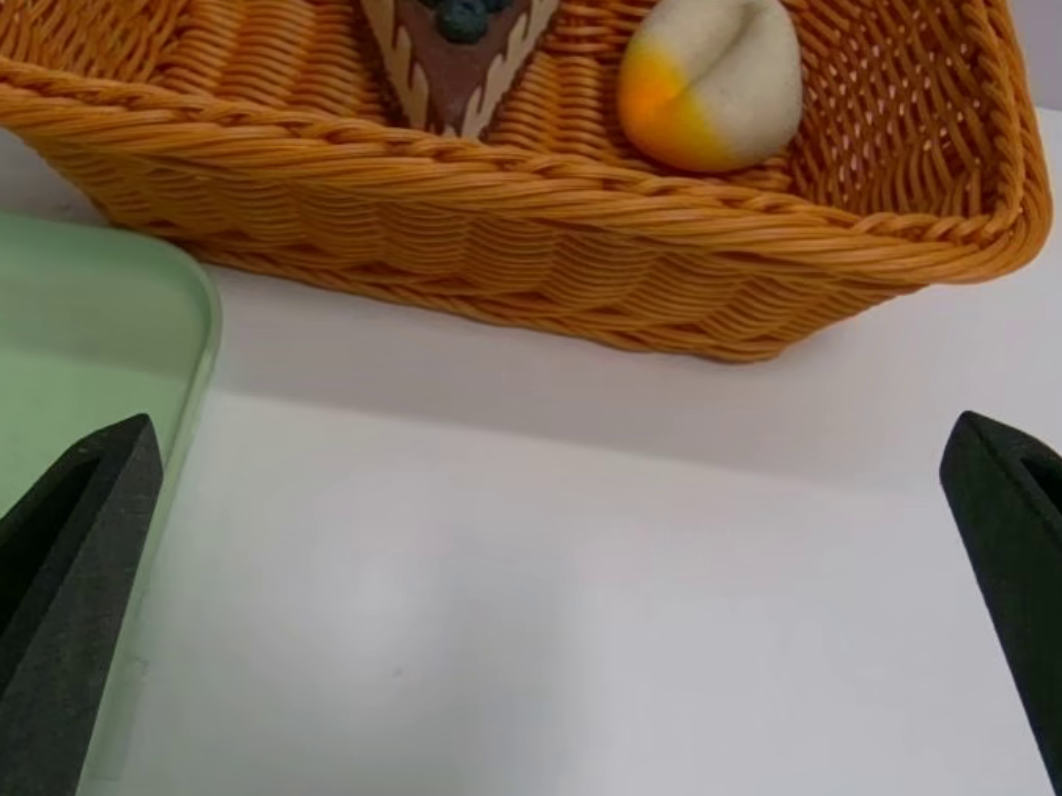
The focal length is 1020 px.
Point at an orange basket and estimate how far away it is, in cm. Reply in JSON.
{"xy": [140, 38], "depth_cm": 34.3}
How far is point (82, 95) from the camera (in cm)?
23.5
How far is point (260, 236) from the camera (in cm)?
30.3
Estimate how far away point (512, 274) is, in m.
0.294
